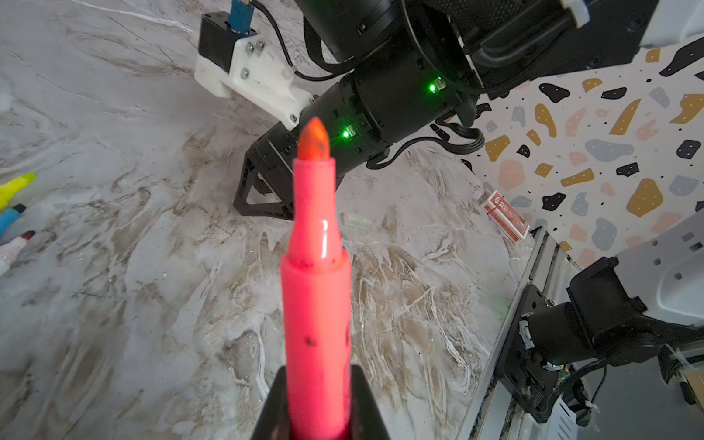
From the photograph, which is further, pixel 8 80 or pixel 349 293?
pixel 8 80

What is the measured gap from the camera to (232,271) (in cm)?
25.9

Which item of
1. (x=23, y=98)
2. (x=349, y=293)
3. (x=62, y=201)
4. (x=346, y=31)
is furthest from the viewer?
(x=23, y=98)

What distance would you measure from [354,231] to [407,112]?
0.667 ft

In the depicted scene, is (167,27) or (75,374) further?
(167,27)

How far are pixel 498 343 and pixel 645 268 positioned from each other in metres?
0.168

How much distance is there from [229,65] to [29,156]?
0.604 feet

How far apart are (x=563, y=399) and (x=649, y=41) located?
1.373 ft

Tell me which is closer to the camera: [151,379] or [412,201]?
[151,379]

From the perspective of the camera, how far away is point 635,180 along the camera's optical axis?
0.567m

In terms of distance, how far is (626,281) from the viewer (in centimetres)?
32.5

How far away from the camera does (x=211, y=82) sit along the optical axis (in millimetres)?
212

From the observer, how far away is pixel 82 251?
0.671 feet

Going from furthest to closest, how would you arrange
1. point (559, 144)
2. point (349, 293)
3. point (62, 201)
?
point (559, 144)
point (62, 201)
point (349, 293)

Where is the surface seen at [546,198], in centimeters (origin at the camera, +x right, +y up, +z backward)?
(39.9, 4.2, -65.0)

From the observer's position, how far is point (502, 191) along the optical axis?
0.694 meters

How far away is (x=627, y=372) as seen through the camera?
52.7 centimetres

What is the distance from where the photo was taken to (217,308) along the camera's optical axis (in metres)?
0.236

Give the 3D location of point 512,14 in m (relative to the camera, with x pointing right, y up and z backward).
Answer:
(0.069, 0.085, -0.135)

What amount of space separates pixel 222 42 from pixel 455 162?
536mm

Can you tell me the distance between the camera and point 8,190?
190 mm

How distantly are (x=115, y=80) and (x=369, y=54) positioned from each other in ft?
0.971

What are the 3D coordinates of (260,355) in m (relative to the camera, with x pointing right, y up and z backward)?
(-0.076, -0.103, -0.237)
